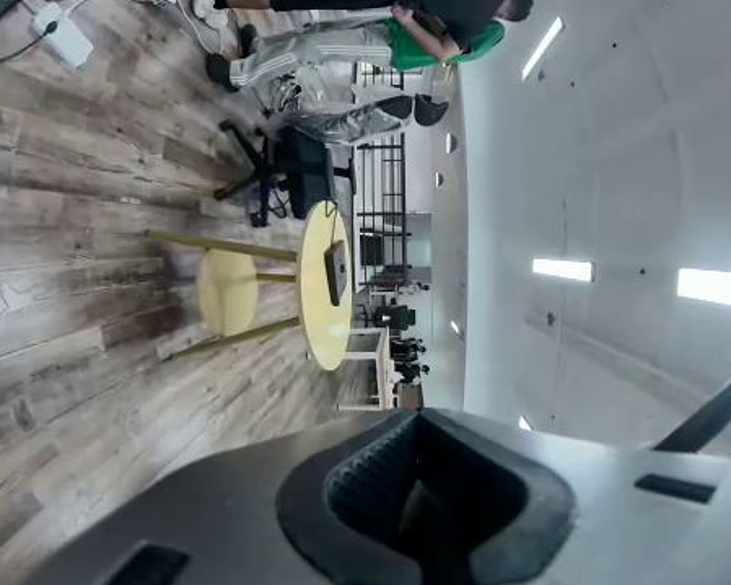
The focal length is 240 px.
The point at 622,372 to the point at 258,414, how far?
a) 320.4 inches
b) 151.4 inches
b
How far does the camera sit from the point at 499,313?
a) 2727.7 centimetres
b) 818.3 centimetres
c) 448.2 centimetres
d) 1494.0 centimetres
c
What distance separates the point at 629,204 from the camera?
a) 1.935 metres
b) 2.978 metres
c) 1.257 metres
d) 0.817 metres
a
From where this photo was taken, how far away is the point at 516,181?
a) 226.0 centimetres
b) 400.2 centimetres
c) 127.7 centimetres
b
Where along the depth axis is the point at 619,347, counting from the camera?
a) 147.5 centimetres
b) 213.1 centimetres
b
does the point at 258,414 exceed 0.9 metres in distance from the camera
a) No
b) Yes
b
